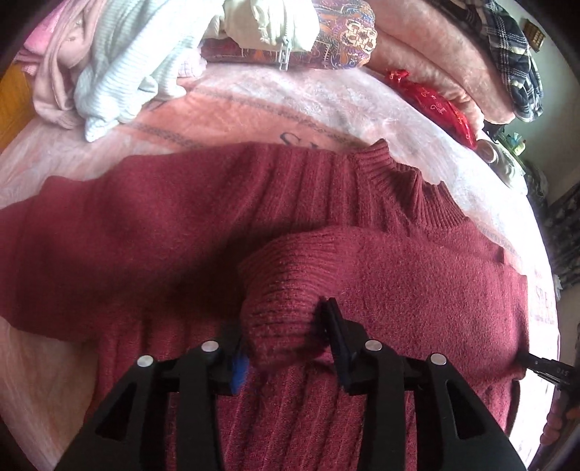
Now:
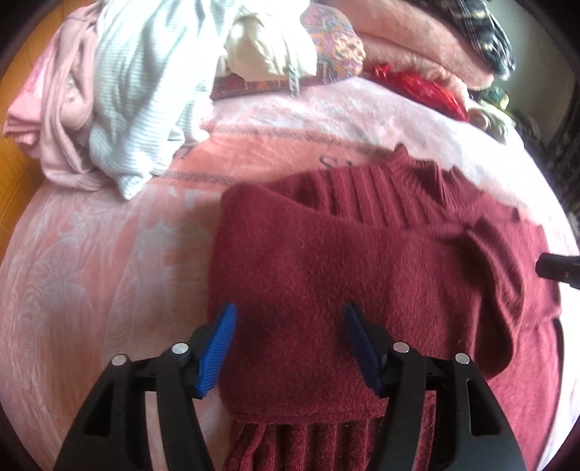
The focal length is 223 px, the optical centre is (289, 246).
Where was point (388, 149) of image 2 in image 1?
[366, 143]
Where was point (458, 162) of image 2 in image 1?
[448, 182]
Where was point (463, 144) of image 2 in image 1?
[461, 167]
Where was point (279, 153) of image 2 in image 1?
[241, 121]
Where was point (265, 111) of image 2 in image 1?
[251, 80]
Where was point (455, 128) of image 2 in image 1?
[457, 150]
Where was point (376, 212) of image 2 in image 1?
[319, 202]
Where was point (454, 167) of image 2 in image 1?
[441, 184]
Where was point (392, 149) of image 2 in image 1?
[370, 143]
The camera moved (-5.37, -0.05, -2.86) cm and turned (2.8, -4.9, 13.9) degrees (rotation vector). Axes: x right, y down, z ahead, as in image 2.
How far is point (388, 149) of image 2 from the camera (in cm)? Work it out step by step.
Same point in image 1: (366, 143)
Lens distortion: too large to triangulate
Estimated depth ≈ 27.4 cm
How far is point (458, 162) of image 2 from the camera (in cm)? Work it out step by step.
Same point in image 1: (448, 182)
Lens distortion: too large to triangulate
Estimated depth ≈ 28.6 cm
